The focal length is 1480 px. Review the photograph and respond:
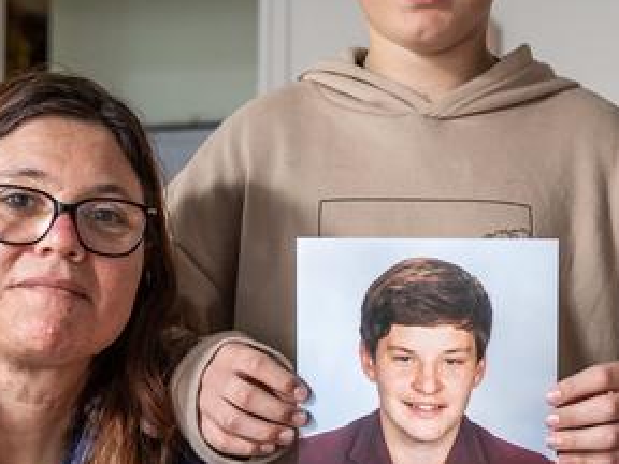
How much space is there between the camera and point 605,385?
129cm

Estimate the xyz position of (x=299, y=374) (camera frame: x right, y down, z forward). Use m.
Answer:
(-0.01, 0.13, 1.35)

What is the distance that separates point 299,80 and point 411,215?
0.75 feet

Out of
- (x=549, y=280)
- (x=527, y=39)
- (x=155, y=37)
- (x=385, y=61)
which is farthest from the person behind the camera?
(x=155, y=37)

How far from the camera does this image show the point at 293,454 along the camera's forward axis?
1.44 m

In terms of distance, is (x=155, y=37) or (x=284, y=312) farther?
(x=155, y=37)

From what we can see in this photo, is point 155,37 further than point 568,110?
Yes

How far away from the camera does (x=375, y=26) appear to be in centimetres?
152

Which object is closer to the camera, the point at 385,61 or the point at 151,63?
the point at 385,61

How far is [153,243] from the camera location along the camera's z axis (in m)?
1.42

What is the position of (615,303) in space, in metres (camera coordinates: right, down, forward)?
(0.31, 0.07, 1.47)

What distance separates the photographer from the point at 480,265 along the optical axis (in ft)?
4.26

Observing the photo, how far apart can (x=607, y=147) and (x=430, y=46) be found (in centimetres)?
21

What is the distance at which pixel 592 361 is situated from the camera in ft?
4.76

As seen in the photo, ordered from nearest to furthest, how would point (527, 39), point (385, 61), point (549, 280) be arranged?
point (549, 280)
point (385, 61)
point (527, 39)

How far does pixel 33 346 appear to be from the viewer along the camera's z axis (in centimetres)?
134

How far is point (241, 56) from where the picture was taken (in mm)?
5416

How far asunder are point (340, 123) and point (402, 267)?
0.25 m

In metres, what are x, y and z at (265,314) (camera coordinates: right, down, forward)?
(-0.04, 0.08, 1.48)

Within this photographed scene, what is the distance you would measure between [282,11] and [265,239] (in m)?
2.95

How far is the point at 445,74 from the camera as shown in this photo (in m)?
1.52

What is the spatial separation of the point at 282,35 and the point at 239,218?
2888mm

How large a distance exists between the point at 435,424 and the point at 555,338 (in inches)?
5.2
